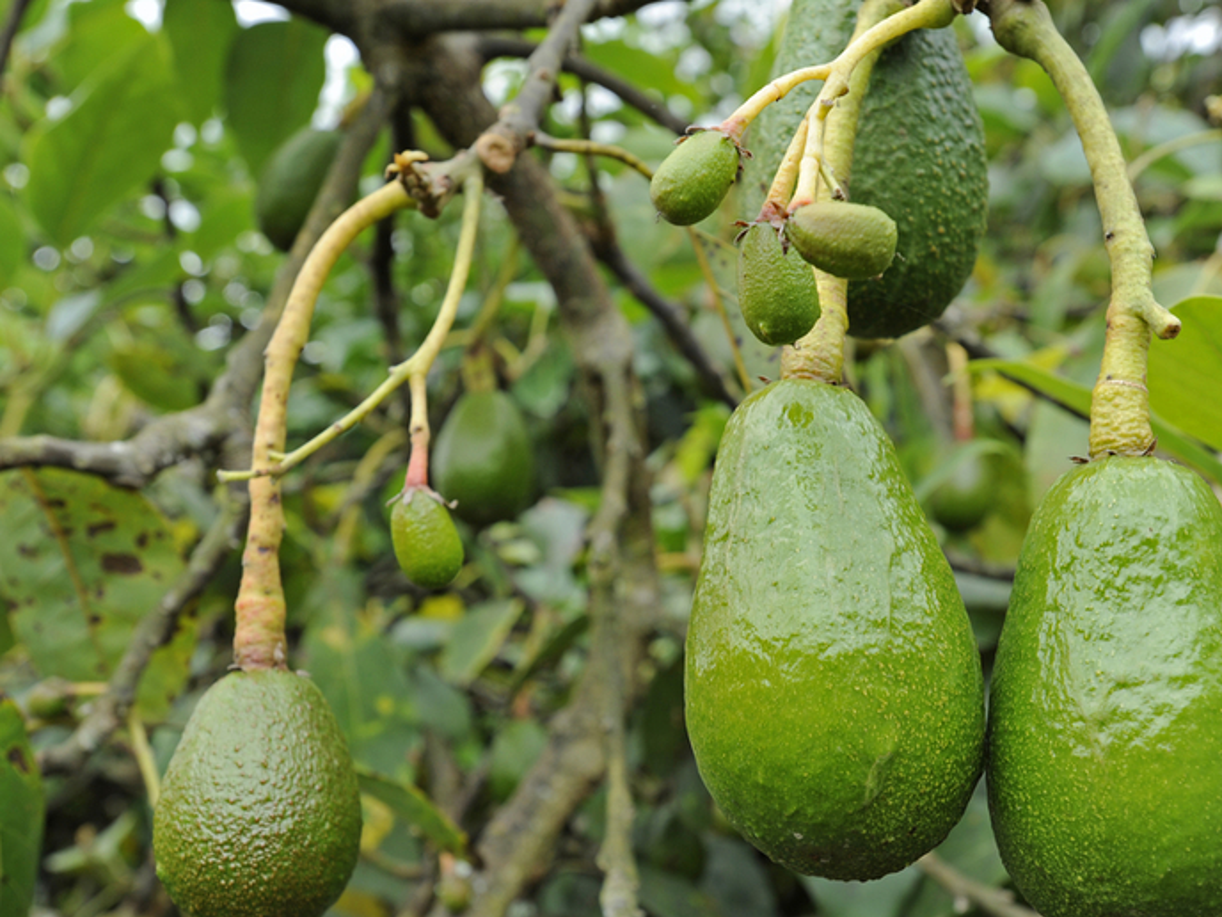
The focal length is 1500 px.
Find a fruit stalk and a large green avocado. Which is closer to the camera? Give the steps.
Fruit stalk: pixel (272, 438), depth ≈ 40.6 cm
Large green avocado: pixel (828, 644), depth ≈ 34.9 cm
Compare the depths: 34.9 < 40.6
Closer to the camera: large green avocado
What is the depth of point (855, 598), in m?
0.353
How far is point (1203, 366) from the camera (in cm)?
48.0
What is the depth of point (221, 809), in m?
0.394
